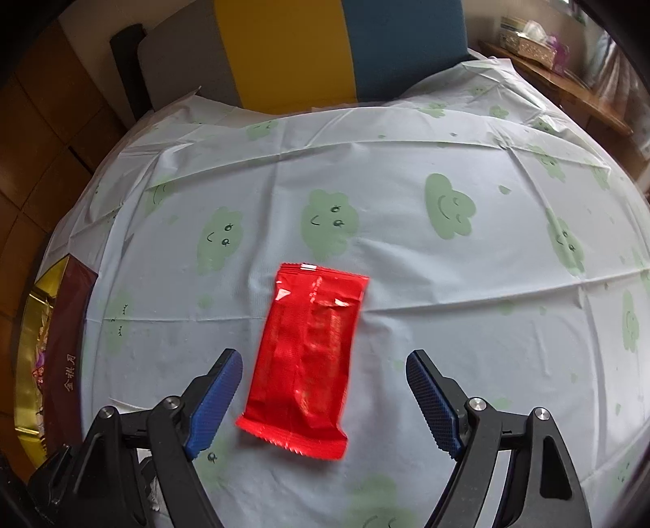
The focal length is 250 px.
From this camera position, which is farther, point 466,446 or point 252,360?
point 252,360

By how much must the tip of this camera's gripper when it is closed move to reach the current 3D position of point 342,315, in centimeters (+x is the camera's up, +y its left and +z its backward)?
(1.8, -1.0, -1.4)

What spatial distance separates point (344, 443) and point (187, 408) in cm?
8.3

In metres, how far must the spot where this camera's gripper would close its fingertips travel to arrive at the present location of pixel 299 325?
0.023

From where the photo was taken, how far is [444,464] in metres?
0.103

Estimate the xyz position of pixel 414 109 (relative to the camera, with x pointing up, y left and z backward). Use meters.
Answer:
(0.217, -0.114, -0.240)

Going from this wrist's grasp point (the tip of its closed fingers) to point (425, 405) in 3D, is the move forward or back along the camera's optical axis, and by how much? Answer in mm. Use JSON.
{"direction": "back", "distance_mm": 42}

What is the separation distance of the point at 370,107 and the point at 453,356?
0.292 m

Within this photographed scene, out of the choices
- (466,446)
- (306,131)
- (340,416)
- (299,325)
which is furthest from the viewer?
(306,131)

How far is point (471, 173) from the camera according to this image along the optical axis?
185mm

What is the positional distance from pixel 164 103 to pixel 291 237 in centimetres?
94.2

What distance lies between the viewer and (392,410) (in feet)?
0.407

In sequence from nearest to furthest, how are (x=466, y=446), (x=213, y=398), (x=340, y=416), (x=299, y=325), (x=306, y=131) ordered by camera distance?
(x=466, y=446)
(x=213, y=398)
(x=340, y=416)
(x=299, y=325)
(x=306, y=131)

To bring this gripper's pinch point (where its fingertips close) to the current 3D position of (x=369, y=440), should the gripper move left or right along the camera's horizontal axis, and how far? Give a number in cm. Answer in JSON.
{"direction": "right", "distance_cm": 2.5}

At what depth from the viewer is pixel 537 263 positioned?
5.53 inches

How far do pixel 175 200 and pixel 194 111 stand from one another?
1.598 feet

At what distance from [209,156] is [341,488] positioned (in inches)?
13.71

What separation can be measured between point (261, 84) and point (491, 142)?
2.368 ft

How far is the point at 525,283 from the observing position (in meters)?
0.138

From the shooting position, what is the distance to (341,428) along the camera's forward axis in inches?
4.89

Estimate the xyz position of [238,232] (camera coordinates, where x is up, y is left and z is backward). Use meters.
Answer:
(0.042, 0.070, -0.196)

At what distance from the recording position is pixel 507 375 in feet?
0.384

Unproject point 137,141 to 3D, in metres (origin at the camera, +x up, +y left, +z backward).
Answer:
(0.301, 0.395, -0.353)

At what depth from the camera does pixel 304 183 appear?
0.206m

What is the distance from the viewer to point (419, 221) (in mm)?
173

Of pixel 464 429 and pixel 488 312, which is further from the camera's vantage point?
pixel 488 312
